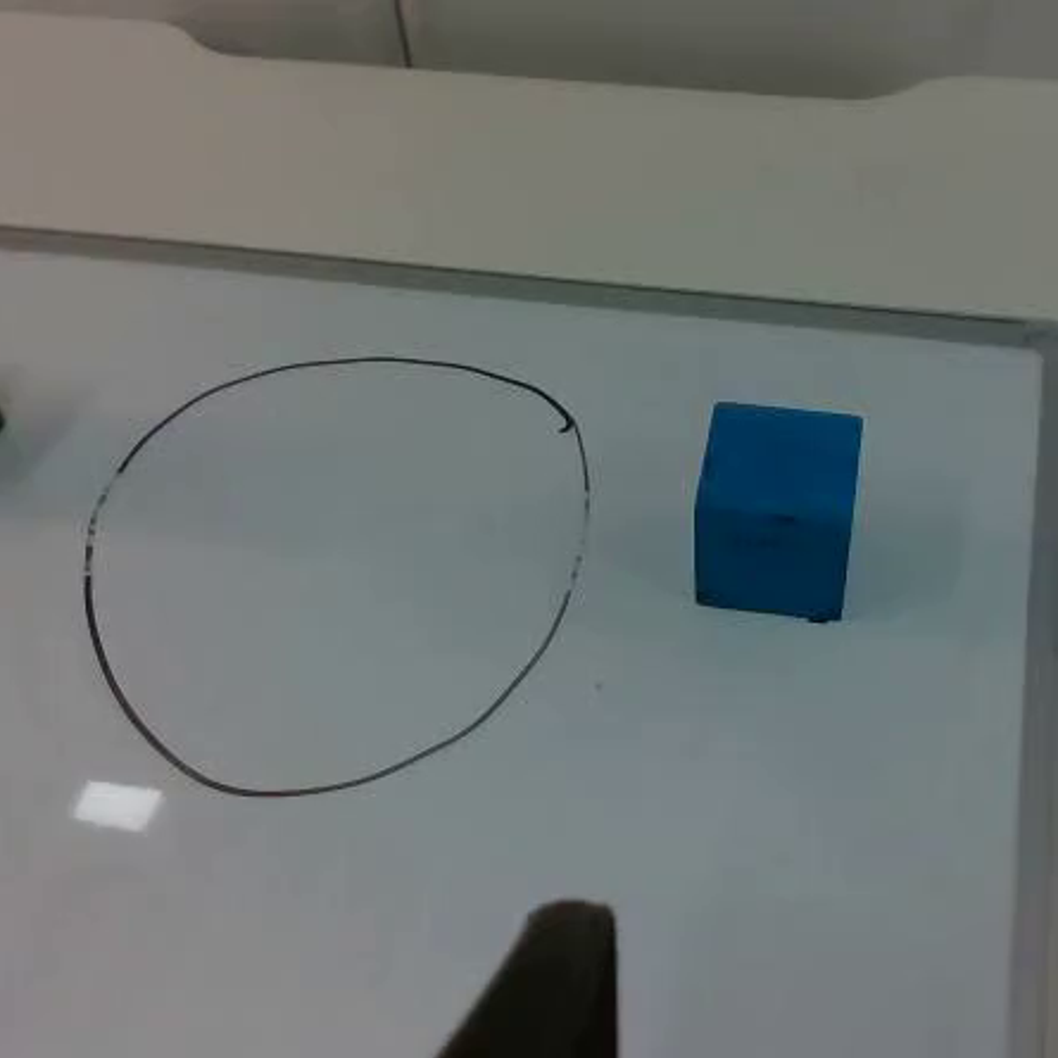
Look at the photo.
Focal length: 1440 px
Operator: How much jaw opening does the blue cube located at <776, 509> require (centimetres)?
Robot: About 4.9 centimetres
